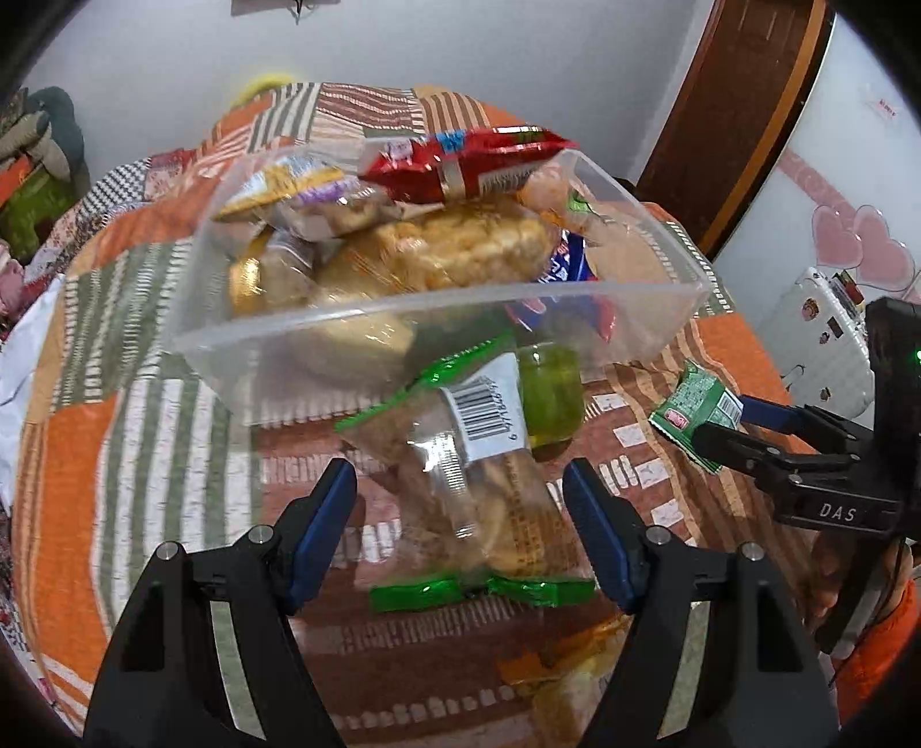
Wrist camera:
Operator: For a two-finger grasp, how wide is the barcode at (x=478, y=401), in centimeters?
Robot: That'd be about 1.5 centimeters.
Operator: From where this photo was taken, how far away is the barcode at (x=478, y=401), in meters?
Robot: Roughly 0.108 meters.
